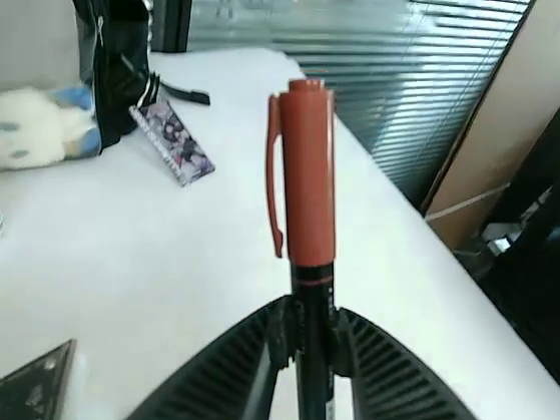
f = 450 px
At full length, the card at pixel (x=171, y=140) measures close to 10.0 cm.
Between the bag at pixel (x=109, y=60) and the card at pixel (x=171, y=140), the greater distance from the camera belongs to the card.
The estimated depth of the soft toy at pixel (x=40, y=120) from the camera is 42.5 cm.
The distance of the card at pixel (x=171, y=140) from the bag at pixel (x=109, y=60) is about 10.7 cm.
